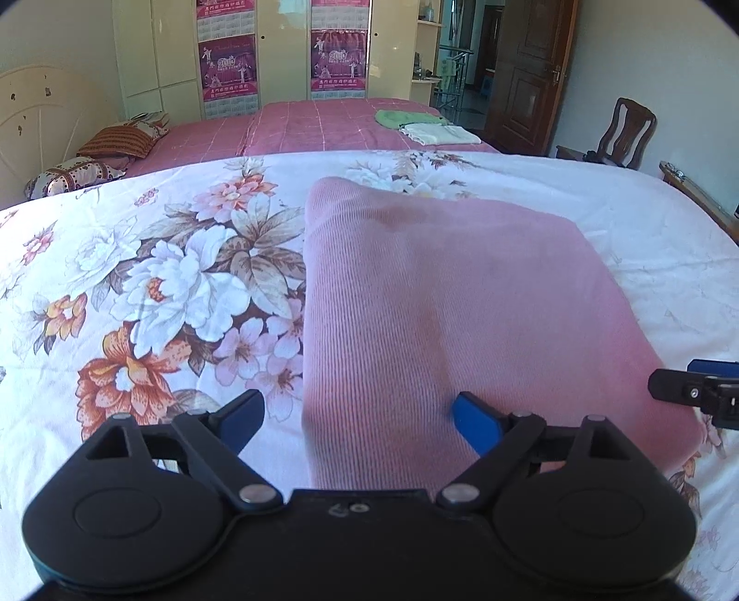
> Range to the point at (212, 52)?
161.1 centimetres
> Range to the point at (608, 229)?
33.9 centimetres
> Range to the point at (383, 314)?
17.6 centimetres
